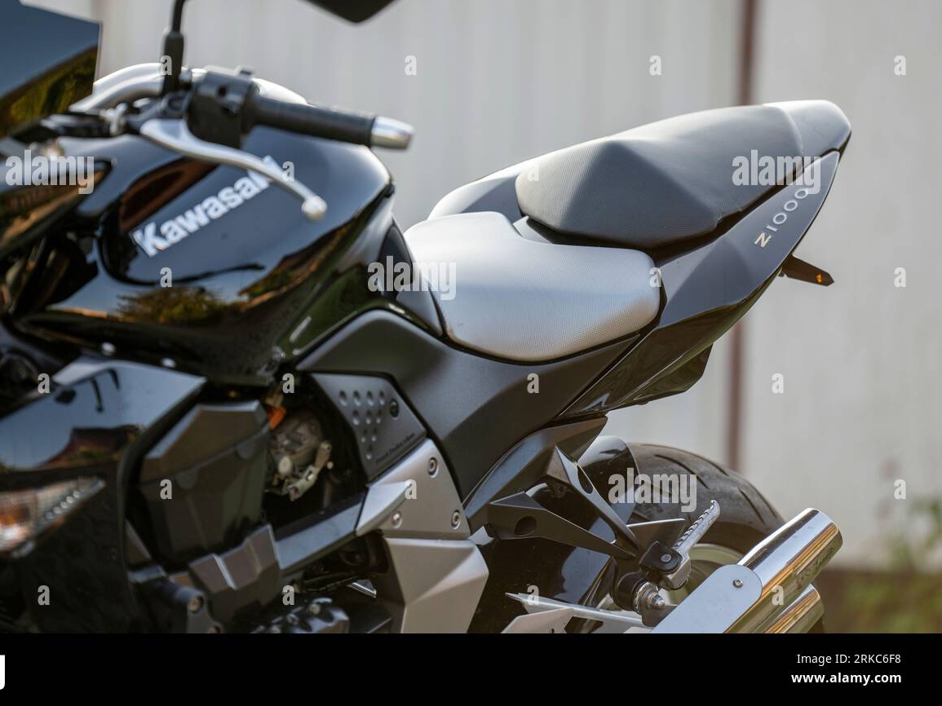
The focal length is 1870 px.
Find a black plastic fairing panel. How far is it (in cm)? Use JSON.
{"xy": [461, 386], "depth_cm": 207.8}
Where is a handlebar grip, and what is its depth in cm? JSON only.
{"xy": [313, 120], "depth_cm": 181.5}
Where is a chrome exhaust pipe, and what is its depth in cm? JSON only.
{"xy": [762, 585], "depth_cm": 226.7}
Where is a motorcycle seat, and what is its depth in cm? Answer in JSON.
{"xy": [660, 174], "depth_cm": 230.2}
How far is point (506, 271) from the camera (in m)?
2.19
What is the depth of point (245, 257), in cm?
182.0
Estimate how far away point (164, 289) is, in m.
1.78
